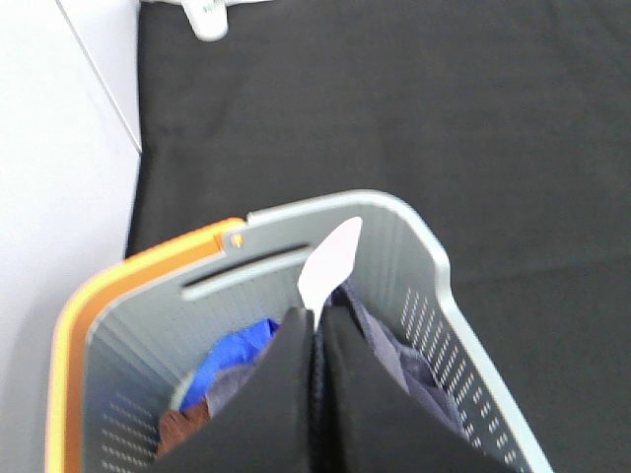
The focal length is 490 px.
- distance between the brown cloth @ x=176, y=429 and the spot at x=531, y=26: 0.754 meters
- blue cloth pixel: x=238, y=350
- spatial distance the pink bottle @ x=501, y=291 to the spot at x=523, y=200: Not found
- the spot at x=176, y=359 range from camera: 0.451 meters
